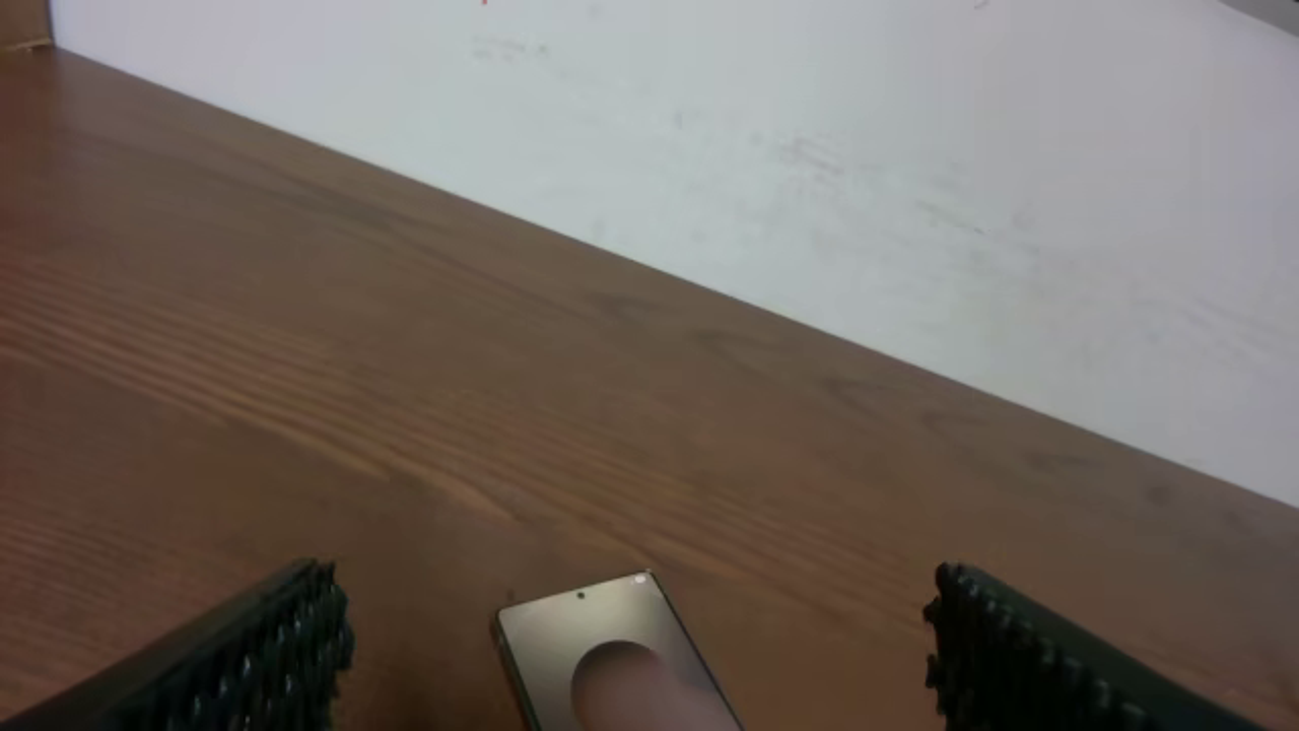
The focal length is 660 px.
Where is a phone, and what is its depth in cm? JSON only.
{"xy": [605, 667], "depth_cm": 25.6}
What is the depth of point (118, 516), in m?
0.245
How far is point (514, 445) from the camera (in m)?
0.353
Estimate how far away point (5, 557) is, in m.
0.221
